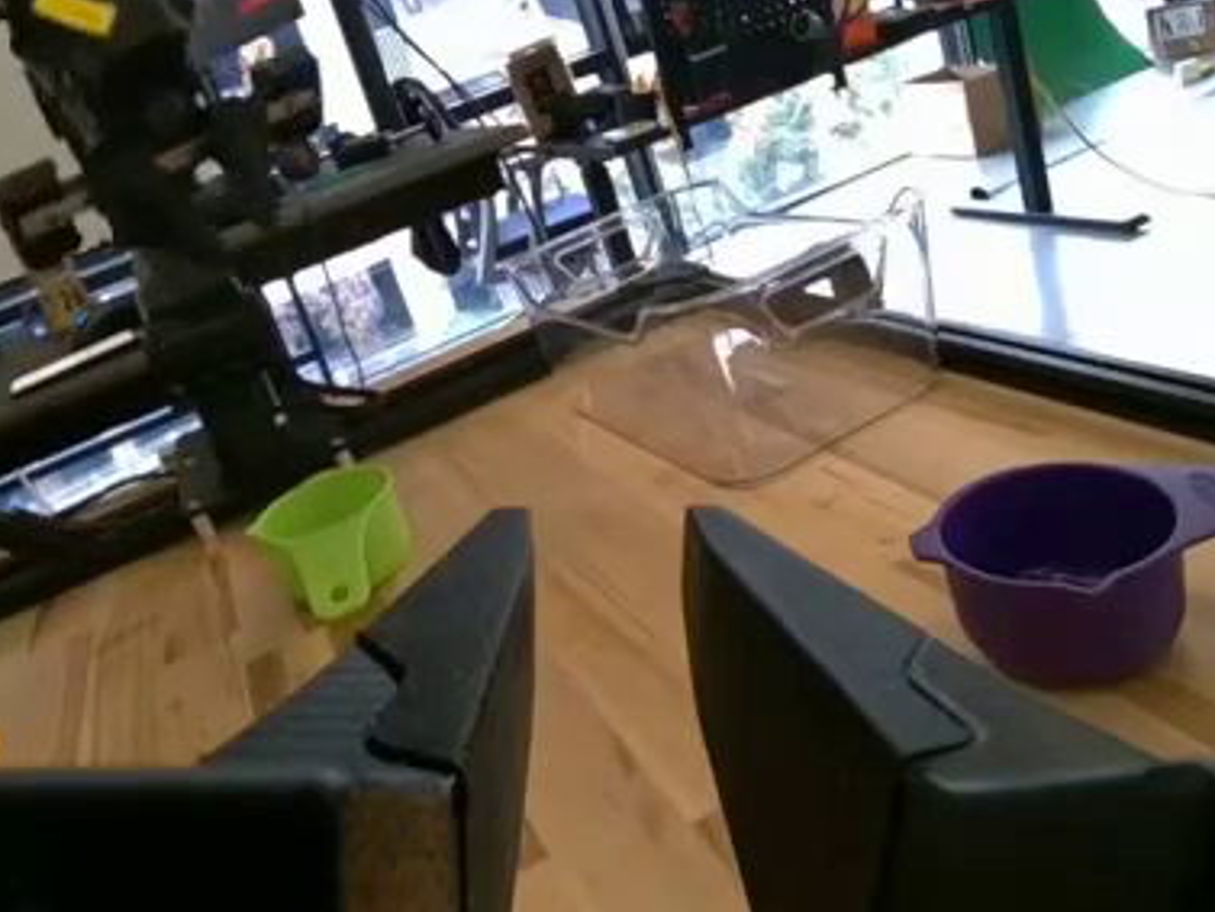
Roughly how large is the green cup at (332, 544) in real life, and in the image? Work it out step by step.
Real size ≈ 7.0 cm
Edges: (285, 578), (396, 500)
Size in the image = √((396 − 285)² + (578 − 500)²) = 136 px
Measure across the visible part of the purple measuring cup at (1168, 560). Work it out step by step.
Real size ≈ 6.0 cm
Edges: (1168, 468), (1168, 652)
Size in the image = 652 − 468 = 184 px
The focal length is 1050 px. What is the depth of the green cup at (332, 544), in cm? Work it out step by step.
Depth = focal length × real size ÷ size in the image = 1050 × 7.0 ÷ 136 = 54.0 cm
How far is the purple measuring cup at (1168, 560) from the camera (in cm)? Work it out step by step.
Depth = focal length × real size ÷ size in the image = 1050 × 6.0 ÷ 184 = 34.2 cm
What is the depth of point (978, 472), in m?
0.476
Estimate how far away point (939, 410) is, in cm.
54.1
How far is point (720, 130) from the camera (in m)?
2.566
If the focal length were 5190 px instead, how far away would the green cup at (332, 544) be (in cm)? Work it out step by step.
Depth = focal length × real size ÷ size in the image = 5190 × 7.0 ÷ 136 = 267.1 cm
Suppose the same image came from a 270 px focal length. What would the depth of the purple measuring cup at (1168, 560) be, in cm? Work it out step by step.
Depth = focal length × real size ÷ size in the image = 270 × 6.0 ÷ 184 = 8.8 cm
